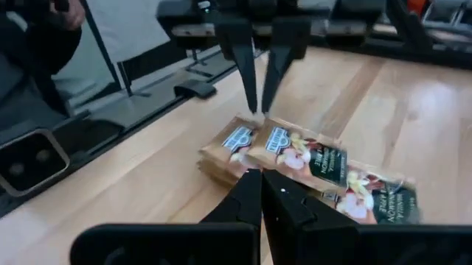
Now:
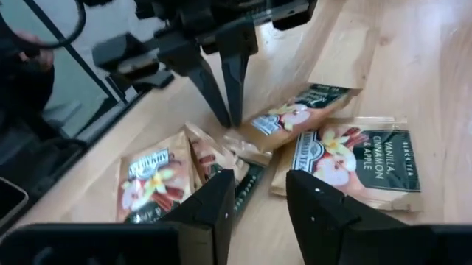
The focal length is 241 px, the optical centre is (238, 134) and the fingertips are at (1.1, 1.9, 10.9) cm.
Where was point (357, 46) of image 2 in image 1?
[388, 114]
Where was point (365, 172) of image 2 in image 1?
[380, 213]
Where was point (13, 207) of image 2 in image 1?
[52, 174]
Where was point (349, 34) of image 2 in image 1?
[382, 100]
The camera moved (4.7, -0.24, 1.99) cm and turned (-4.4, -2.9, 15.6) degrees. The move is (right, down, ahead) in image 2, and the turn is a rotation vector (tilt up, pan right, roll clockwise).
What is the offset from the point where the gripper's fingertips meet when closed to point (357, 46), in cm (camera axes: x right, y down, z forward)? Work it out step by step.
In image 1: (388, 114)
Lens distortion: small
Corrected for the turn = (388, 114) rotated by (4.4, 2.9, -15.6) degrees = (394, 51)
Shift in x = 394 − 357 = 37 px
Pixels from centre = 394 − 238 = 156 px
Depth = (focal length × move right − pixels from centre × move ahead) / shift = (241 × 4.7 − 156 × 1.99) / 37 = (1132.7 − 310.44) / 37 = 822.26 / 37 = 22.2 cm
Right of the camera ≈ 11.1 cm
Down from the camera ≈ -8.2 cm
From the fingertips = (right, down, depth) − fingertips = (11.1, -8.2, 22.2) − (1.1, 1.9, 10.9) = (10.0, -10.1, 11.3) cm
Between the fingers? no
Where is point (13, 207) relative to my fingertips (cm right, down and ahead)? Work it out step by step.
In image 1: (52, 174)
Lens distortion: small
Corrected for the turn = (52, 174) rotated by (4.4, 2.9, -15.6) degrees = (88, 199)
Shift in x = 88 − 13 = 75 px
Pixels from centre = 88 − 238 = -150 px
Depth = (focal length × move right − pixels from centre × move ahead) / shift = (241 × 4.7 − (-150) × 1.99) / 75 = (1132.7 − (-298.5)) / 75 = 1431.2 / 75 = 19.1 cm
Right of the camera ≈ -18.1 cm
Down from the camera ≈ 5.9 cm
From the fingertips = (right, down, depth) − fingertips = (-18.1, 5.9, 19.1) − (1.1, 1.9, 10.9) = (-19.2, 4.0, 8.2) cm
Between the fingers? no
